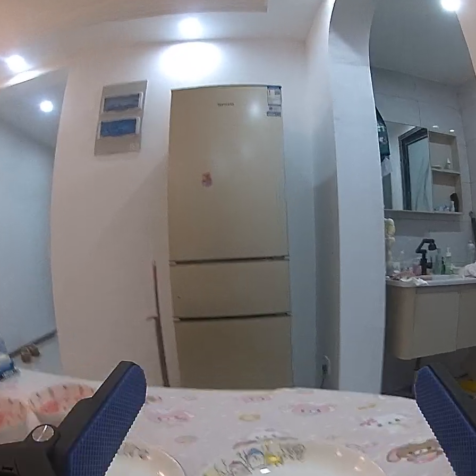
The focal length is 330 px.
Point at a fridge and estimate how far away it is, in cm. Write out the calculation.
Pixel: (229, 255)
Edge pixels: (169, 240), (287, 235)
Size in pixels = √((287 - 169)² + (240 - 235)²) = 118 px
Physical size ≈ 51.6 cm
Depth = focal length × physical size / size in pixels = 330 × 51.6 / 118 = 144.3 cm
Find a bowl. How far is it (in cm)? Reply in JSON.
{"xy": [52, 404], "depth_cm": 40.8}
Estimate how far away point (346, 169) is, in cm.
152.0
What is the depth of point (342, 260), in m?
1.538
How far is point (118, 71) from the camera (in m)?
1.721
